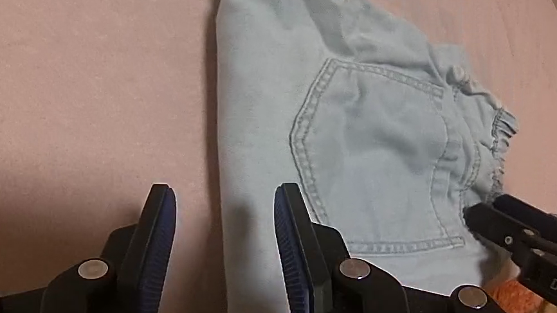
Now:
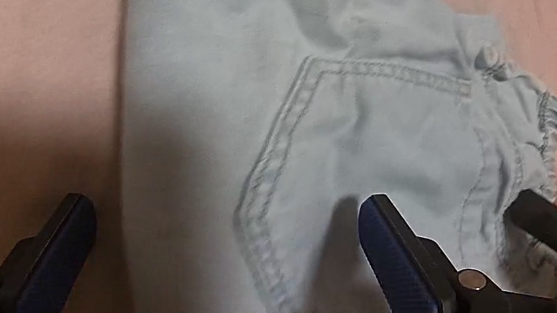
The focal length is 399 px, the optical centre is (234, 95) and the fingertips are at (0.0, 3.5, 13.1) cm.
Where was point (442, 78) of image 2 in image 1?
[418, 81]
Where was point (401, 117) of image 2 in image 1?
[386, 98]
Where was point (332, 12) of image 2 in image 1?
[344, 33]
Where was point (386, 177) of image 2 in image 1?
[377, 135]
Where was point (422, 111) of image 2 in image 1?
[402, 98]
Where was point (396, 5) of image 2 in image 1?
[388, 31]
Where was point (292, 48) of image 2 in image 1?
[319, 51]
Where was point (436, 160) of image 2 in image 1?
[412, 129]
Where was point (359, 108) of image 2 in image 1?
[360, 89]
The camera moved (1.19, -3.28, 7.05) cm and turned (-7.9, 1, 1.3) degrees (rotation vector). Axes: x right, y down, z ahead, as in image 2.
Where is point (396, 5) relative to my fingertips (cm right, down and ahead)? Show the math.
In image 1: (388, 31)
Lens distortion: too large to triangulate
Estimated depth: about 15.7 cm
Right of the camera: about 6.9 cm
Down from the camera: about -3.8 cm
From the fingertips = (right, down, depth) - fingertips = (6.9, -3.8, 15.7) - (0.0, 3.5, 13.1) = (6.9, -7.3, 2.6) cm
If I closed now, would that point be between the fingertips? no
